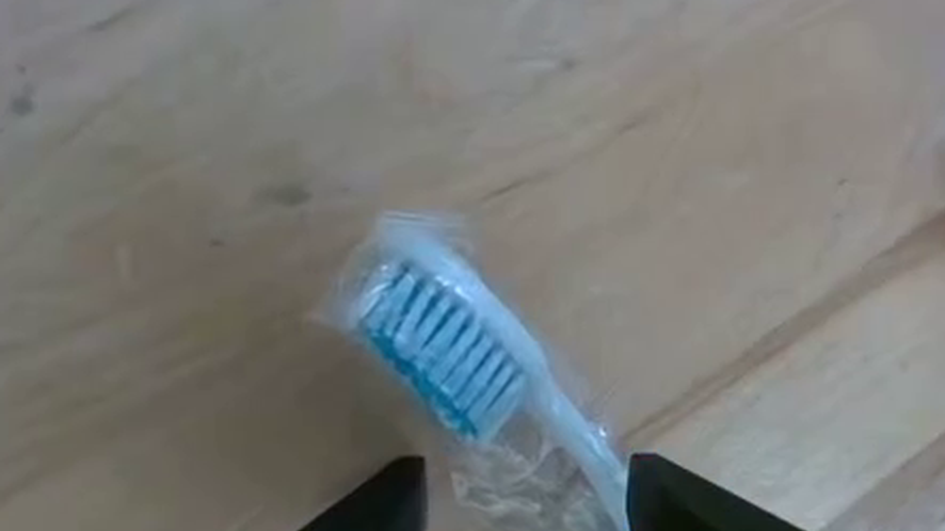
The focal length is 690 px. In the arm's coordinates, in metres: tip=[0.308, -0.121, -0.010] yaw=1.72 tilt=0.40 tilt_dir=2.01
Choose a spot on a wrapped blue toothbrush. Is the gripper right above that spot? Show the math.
Wrapped blue toothbrush: pixel (451, 355)
Going straight down, the gripper lands at: (521, 477)
Error right in the picture: about -0.012 m
Error up in the picture: about 0.021 m
Picture right, in the arm's axes = (cos(yaw), sin(yaw)) = (cos(1.72), sin(1.72)) = (-0.149, 0.989)
Picture up, in the arm's axes = (-sin(yaw), cos(yaw)) = (-0.989, -0.149)
Move = error right * picture right + error up * picture up = -0.012 * (-0.149, 0.989) + 0.021 * (-0.989, -0.149) = (-0.019, -0.015) m
New position = tip + move = (0.308, -0.121) + (-0.019, -0.015) = (0.289, -0.136) m
Length of the move = sqrt((-0.019)^2 + (-0.015)^2) = 0.024 m
Lined up (within 0.02 m)? 0.024 >= 0.02, so no
